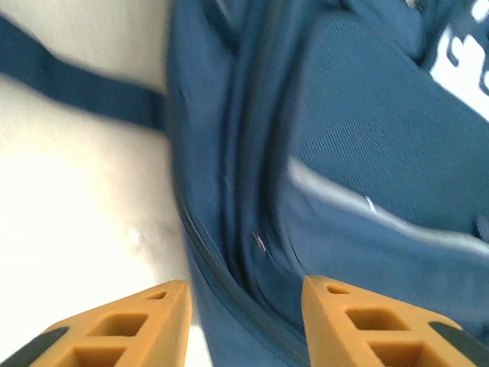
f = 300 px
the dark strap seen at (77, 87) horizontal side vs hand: left
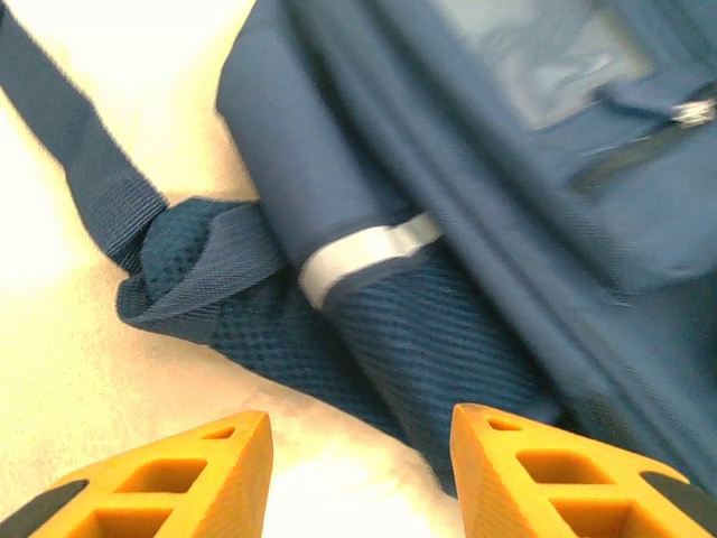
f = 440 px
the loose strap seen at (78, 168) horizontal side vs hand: left
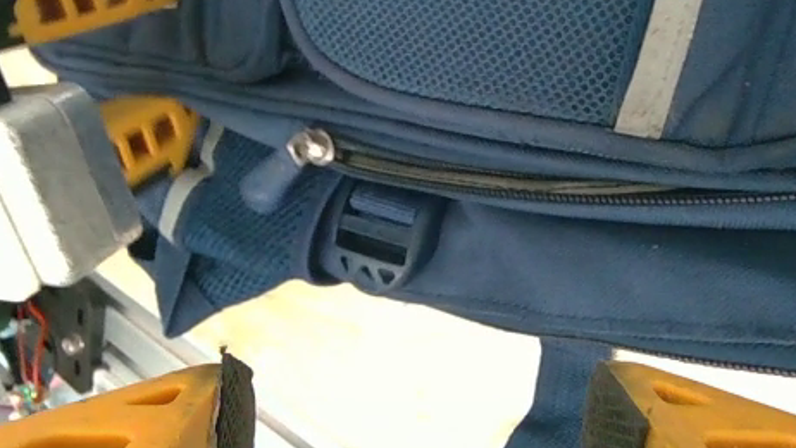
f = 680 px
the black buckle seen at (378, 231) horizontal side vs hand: left
